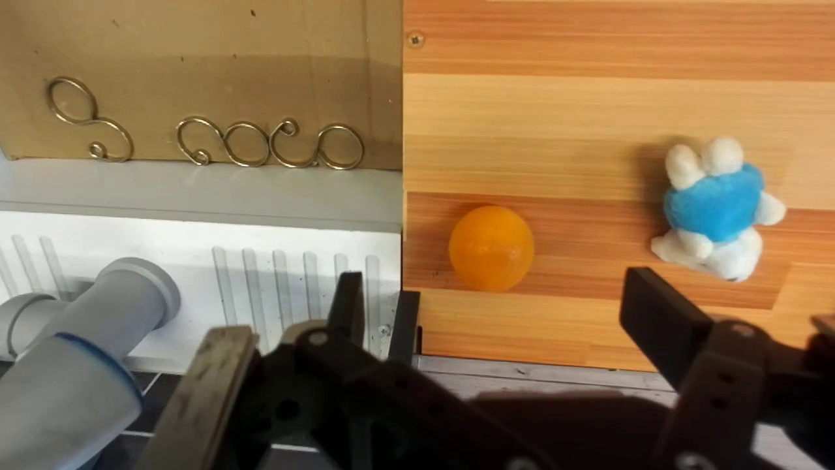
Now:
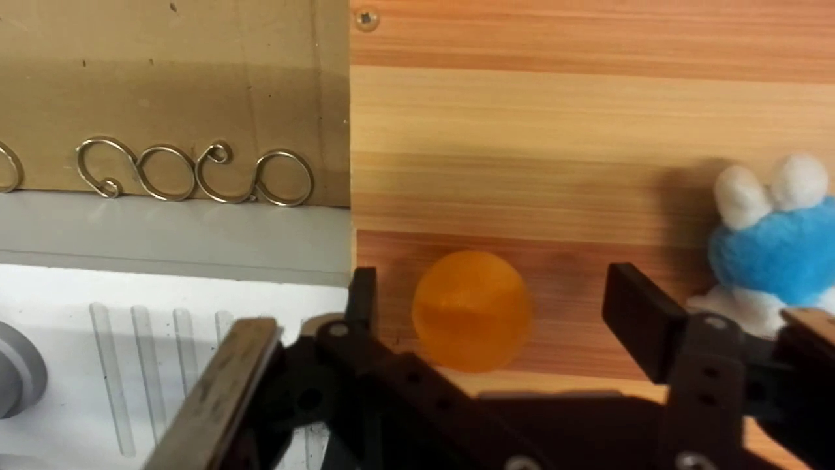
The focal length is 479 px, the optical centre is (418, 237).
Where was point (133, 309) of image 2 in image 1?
[243, 251]
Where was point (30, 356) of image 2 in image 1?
[171, 285]
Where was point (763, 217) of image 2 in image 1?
[698, 180]
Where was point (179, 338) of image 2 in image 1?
[276, 271]
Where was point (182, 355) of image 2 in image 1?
[279, 284]
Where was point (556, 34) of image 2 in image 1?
[554, 47]
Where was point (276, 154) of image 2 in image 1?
[334, 128]
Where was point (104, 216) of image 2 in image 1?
[198, 180]
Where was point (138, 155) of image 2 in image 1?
[224, 131]
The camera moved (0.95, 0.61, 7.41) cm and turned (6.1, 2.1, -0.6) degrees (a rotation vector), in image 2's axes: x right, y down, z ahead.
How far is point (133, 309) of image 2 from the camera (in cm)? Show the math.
Match in image 1: (243, 251)
Lens distortion: small
Corrected for the turn = (243, 251) rotated by (-6.1, -2.1, 0.6) degrees = (221, 301)
Shift in x = 221 - 133 = 88 px
Pixels from centre = 221 - 418 = -197 px
Depth = (focal length × move right - pixels from centre × move ahead) / shift = (479 × 0.95 - (-197) × 7.41) / 88 = (455.05 - (-1459.77)) / 88 = 1914.82 / 88 = 21.8 cm
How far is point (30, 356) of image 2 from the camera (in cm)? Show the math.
Match in image 1: (171, 285)
Lens distortion: small
Corrected for the turn = (171, 285) rotated by (-6.1, -2.1, 0.6) degrees = (143, 336)
Shift in x = 143 - 30 = 113 px
Pixels from centre = 143 - 418 = -275 px
Depth = (focal length × move right - pixels from centre × move ahead) / shift = (479 × 0.95 - (-275) × 7.41) / 113 = (455.05 - (-2037.75)) / 113 = 2492.8 / 113 = 22.1 cm
